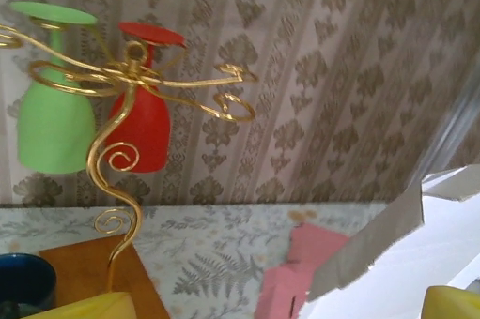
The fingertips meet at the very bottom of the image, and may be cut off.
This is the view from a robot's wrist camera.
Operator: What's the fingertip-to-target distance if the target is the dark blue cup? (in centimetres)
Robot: 42.8 centimeters
